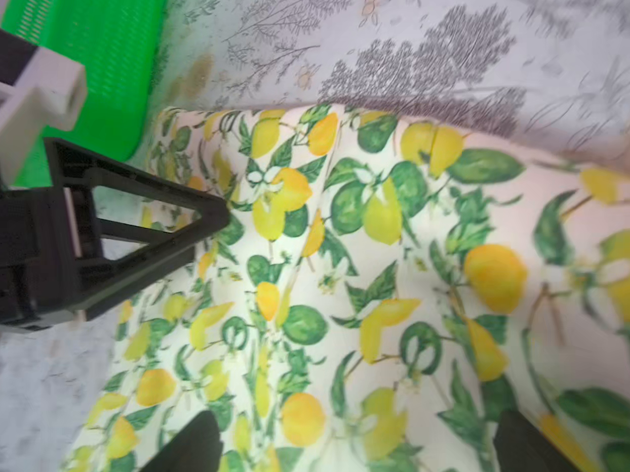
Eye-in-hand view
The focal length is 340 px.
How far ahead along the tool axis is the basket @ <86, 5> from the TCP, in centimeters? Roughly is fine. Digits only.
31
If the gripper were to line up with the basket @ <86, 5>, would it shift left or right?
left
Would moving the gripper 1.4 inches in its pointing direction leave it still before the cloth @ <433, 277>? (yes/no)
Yes
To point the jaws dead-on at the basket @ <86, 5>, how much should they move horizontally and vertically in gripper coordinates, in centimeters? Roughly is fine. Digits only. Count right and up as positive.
-26, 13
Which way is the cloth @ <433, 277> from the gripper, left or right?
right
